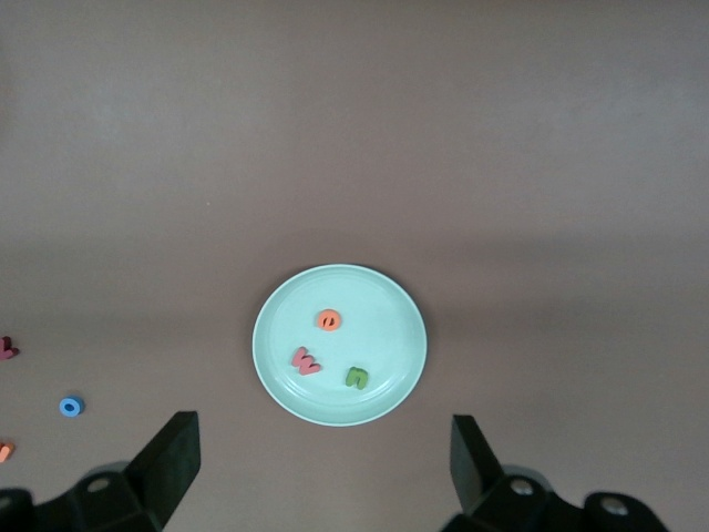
[INFO] jaw tip to the blue plate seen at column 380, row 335 distance: 0.34 meters
